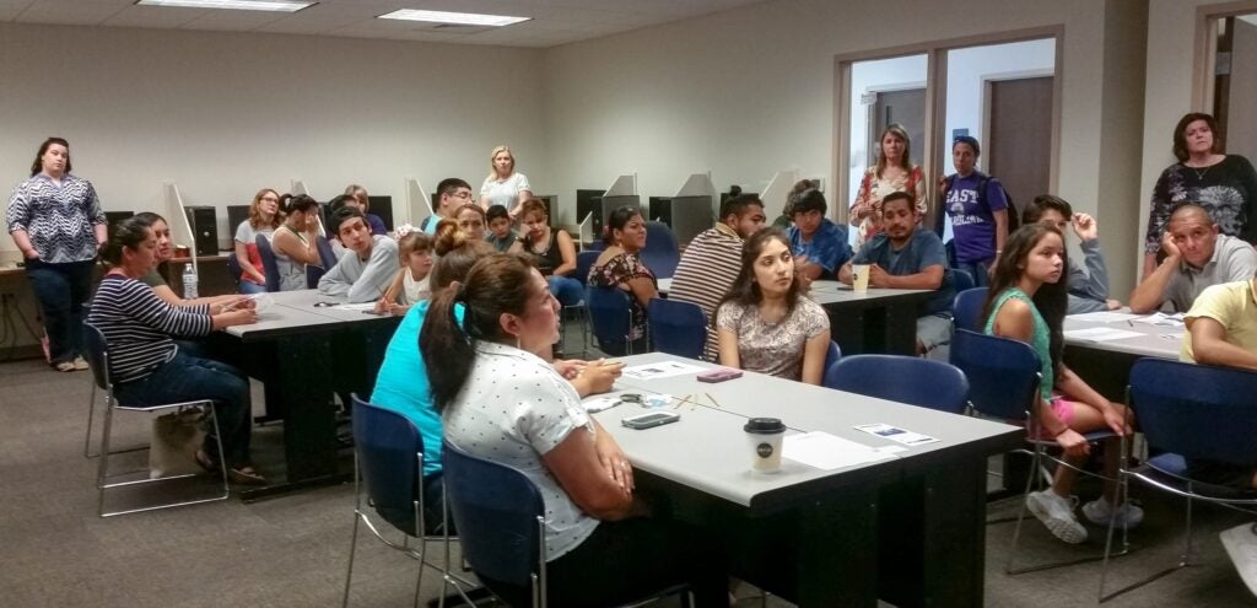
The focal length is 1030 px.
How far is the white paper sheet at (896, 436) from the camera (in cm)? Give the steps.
Opposite edges: (855, 427), (937, 440)
Real size ≈ 19.6 cm
Apparent size = √((937 - 855)² + (440 - 427)²) = 83 px
Depth = focal length · real size / apparent size = 1030 · 19.6 / 83 = 243.2 cm
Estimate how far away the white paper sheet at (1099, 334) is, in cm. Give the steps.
Opposite edges: (1064, 334), (1143, 334)
Real size ≈ 30.0 cm
Apparent size = 1143 - 1064 = 79 px
Depth = focal length · real size / apparent size = 1030 · 30.0 / 79 = 391.1 cm
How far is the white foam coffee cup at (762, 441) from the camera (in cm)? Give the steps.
Opposite edges: (764, 417), (764, 473)
Real size ≈ 11.6 cm
Apparent size = 473 - 417 = 56 px
Depth = focal length · real size / apparent size = 1030 · 11.6 / 56 = 213.4 cm
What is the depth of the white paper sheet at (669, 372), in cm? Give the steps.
Opposite edges: (623, 375), (698, 366)
Real size ≈ 24.5 cm
Apparent size = √((698 - 623)² + (375 - 366)²) = 76 px
Depth = focal length · real size / apparent size = 1030 · 24.5 / 76 = 332.0 cm
